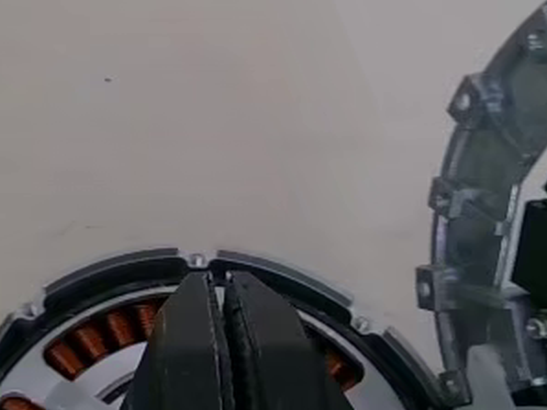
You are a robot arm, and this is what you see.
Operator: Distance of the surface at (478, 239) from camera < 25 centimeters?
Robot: Yes.
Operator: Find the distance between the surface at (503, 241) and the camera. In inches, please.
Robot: 4.8 inches.
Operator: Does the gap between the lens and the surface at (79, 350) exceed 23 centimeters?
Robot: No.
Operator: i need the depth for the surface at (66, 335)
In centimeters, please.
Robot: 12.8 centimeters.
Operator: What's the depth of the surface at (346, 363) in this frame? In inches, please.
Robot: 5.4 inches.
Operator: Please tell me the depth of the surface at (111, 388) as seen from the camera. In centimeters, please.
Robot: 12.5 centimeters.
